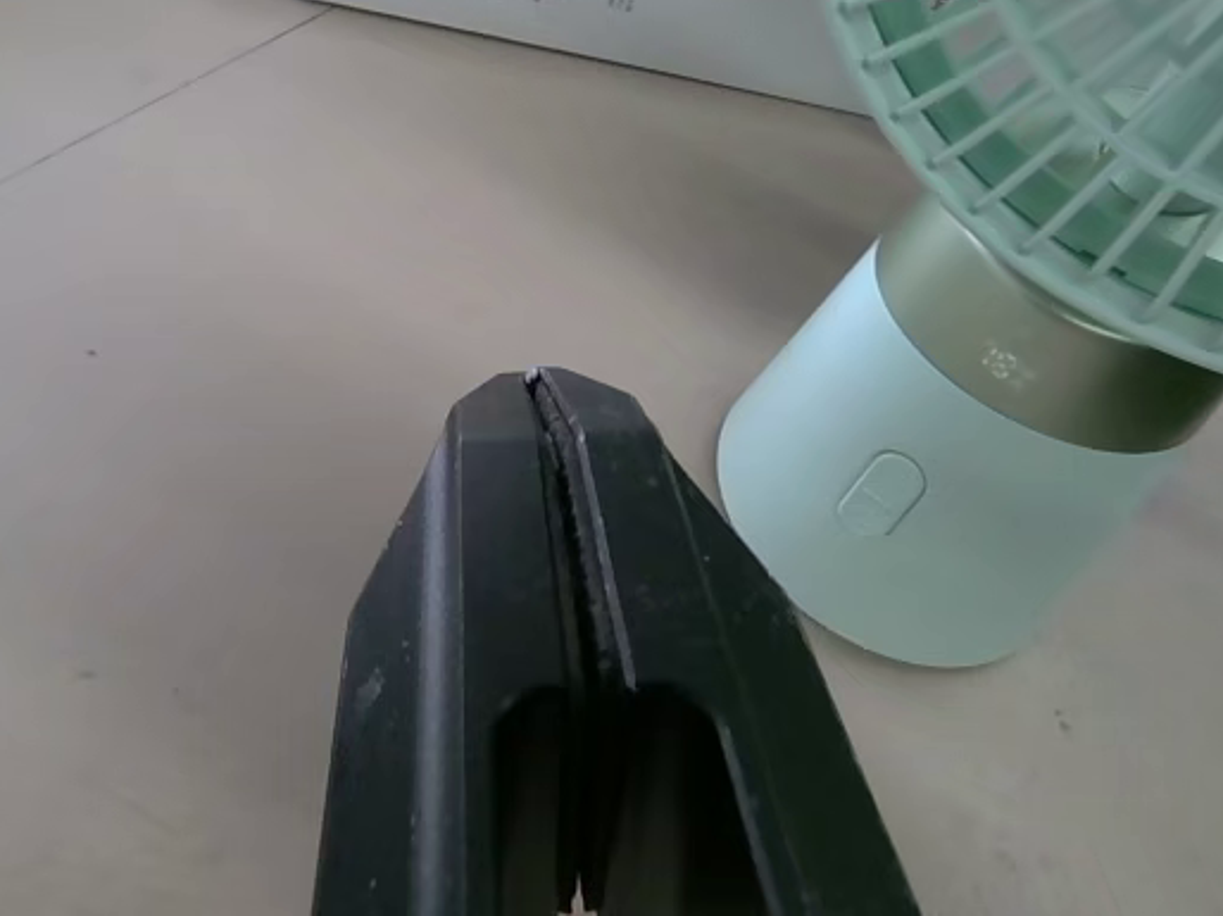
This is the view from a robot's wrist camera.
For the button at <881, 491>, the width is 1.0 cm.
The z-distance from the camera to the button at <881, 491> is 18.0 cm.
